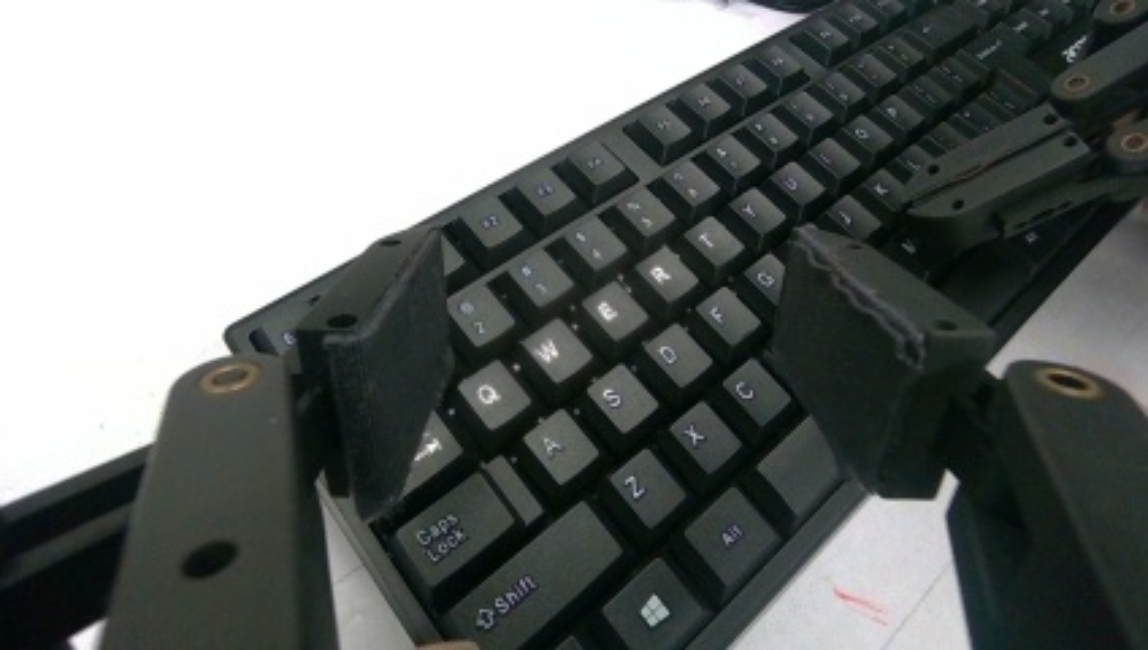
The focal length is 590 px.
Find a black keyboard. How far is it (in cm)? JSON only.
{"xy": [626, 494], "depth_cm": 12.9}
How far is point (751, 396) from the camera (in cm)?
14.4
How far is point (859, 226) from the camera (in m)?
0.173
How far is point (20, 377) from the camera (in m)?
0.146
